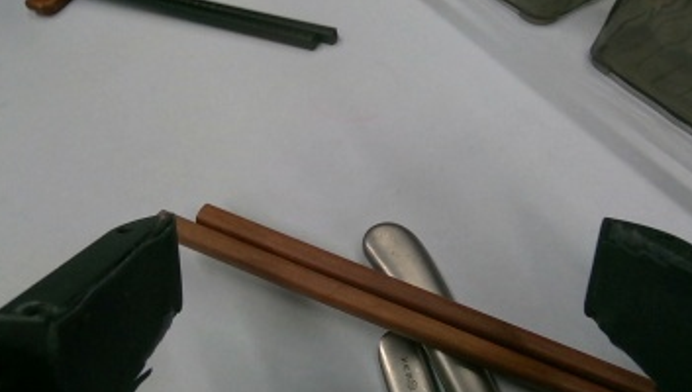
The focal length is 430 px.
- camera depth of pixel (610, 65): 7.1 in
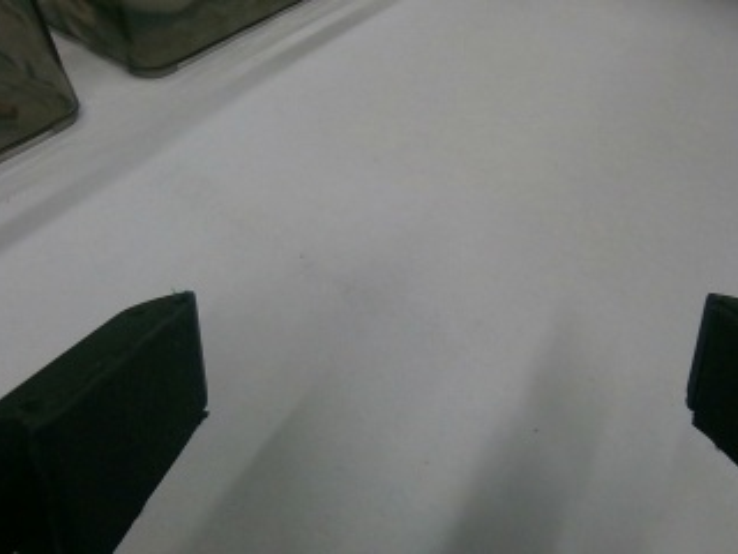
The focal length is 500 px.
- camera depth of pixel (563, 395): 5.2 in
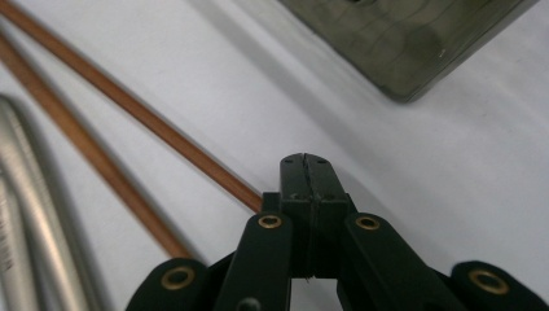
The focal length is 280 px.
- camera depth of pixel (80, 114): 4.6 in
